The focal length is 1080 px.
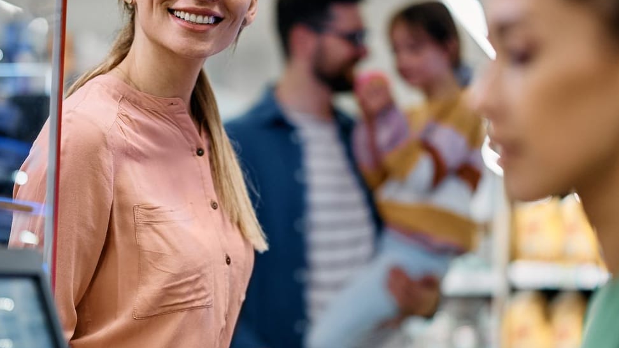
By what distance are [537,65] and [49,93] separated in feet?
3.12

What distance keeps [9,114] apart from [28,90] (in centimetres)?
114

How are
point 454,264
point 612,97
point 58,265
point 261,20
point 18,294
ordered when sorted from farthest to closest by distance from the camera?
point 261,20, point 454,264, point 58,265, point 18,294, point 612,97

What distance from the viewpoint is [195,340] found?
5.64 feet

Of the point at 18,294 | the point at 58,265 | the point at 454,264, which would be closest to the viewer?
the point at 18,294

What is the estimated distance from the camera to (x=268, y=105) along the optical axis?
6.43 metres

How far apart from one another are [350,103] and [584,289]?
3278 millimetres

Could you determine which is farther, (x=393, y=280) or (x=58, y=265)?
(x=393, y=280)

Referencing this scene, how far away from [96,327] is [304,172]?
4.74m

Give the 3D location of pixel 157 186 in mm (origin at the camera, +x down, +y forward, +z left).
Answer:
(20, 1758, 245)

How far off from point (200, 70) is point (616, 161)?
1291 mm

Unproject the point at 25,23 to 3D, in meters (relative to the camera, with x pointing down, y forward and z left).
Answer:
(-0.32, 2.31, 0.60)

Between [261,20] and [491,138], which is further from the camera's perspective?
[261,20]

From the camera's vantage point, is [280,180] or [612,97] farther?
[280,180]

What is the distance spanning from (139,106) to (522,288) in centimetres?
420

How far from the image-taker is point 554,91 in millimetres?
709

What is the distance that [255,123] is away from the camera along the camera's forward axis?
636 centimetres

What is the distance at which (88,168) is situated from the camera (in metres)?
1.64

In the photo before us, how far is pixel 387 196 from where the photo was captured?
6562 mm

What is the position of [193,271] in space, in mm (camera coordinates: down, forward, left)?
(155, 1719, 183)

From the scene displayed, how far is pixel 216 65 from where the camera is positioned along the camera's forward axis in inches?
313

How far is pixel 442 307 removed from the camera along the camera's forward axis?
6118 millimetres

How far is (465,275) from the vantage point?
5842 mm
